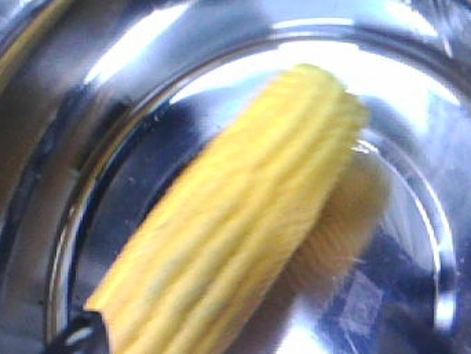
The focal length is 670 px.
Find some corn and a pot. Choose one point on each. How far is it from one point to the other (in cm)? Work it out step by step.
Corn: at (187, 280), depth ≈ 20.3 cm
Pot: at (120, 32), depth ≈ 24.5 cm
Gap in the image plane ≈ 8.8 cm
Depth gap = 24.5 − 20.3 = 4.2 cm
Distance = √(gap in the image plane² + depth gap²) = √(8.8² + 4.2²) = 9.8 cm
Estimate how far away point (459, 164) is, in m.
0.217
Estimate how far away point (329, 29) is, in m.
0.230
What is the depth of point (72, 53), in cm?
24.3
